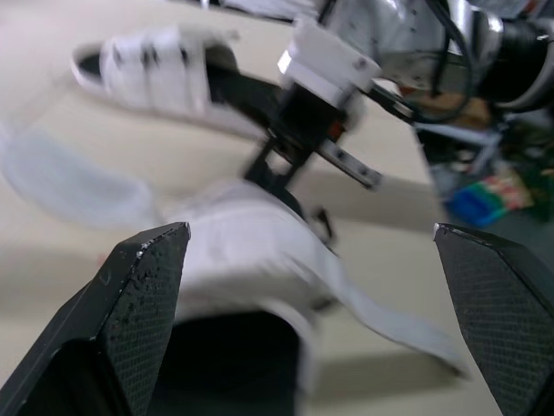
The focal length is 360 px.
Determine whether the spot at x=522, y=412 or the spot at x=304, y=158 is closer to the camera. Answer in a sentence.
The spot at x=522, y=412 sits closer.
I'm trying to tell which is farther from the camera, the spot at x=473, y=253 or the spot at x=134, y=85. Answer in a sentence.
That would be the spot at x=134, y=85.
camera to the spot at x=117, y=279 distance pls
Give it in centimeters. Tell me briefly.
Roughly 6.5 centimetres from the viewpoint.
